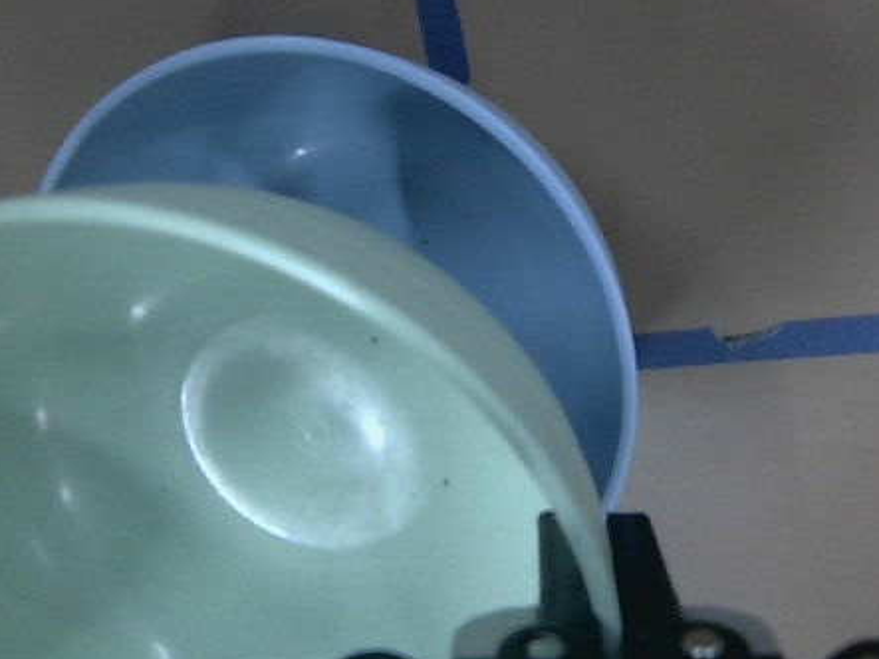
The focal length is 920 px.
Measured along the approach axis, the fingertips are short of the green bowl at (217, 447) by 0.038 meters.
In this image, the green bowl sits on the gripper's left.
